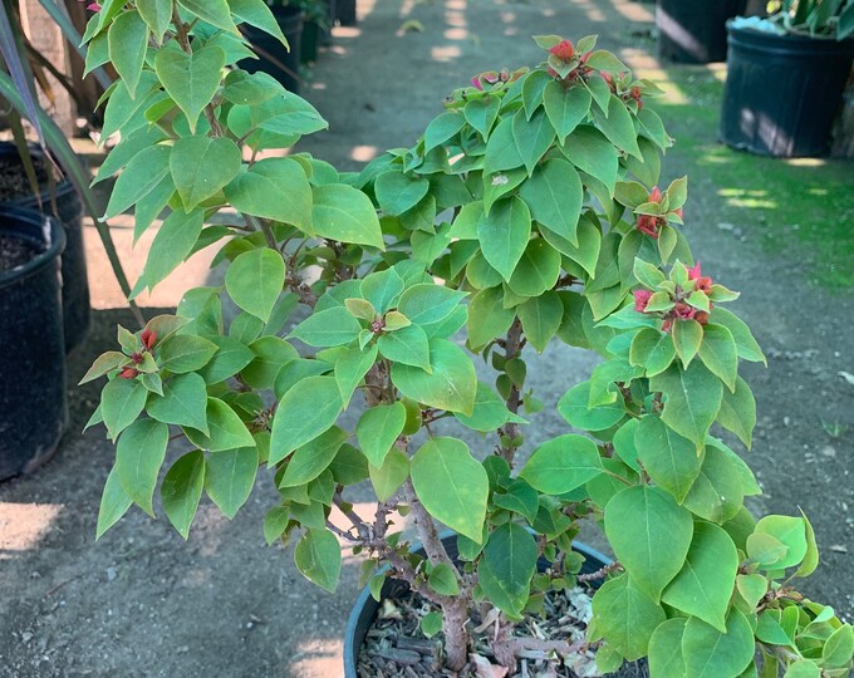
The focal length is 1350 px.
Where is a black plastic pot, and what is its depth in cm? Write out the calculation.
Location: (399, 589)
Opposite edges: (347, 624), (588, 546)
Span in pixels = √((588 − 347)² + (624 − 546)²) = 253 px
Actual span ≈ 24.6 cm
Depth = focal length × actual span ÷ span in pixels = 1350 × 24.6 ÷ 253 = 131.3 cm
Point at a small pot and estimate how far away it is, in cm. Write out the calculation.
Location: (276, 49)
Opposite edges: (275, 78), (279, 5)
Span in pixels = √((279 − 275)² + (78 − 5)²) = 73 px
Actual span ≈ 18.5 cm
Depth = focal length × actual span ÷ span in pixels = 1350 × 18.5 ÷ 73 = 342.1 cm
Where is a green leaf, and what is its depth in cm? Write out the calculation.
Location: (648, 535)
Opposite edges: (634, 487), (659, 597)
Span in pixels = √((659 − 634)² + (597 − 487)²) = 113 px
Actual span ≈ 8.0 cm
Depth = focal length × actual span ÷ span in pixels = 1350 × 8.0 ÷ 113 = 95.6 cm
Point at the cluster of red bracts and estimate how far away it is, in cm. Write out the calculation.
Location: (680, 304)
Opposite edges: (636, 310), (710, 290)
Span in pixels = √((710 − 636)² + (310 − 290)²) = 77 px
Actual span ≈ 5.3 cm
Depth = focal length × actual span ÷ span in pixels = 1350 × 5.3 ÷ 77 = 92.9 cm
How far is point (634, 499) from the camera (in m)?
0.979
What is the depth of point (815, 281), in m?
2.394
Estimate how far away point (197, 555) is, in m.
1.672
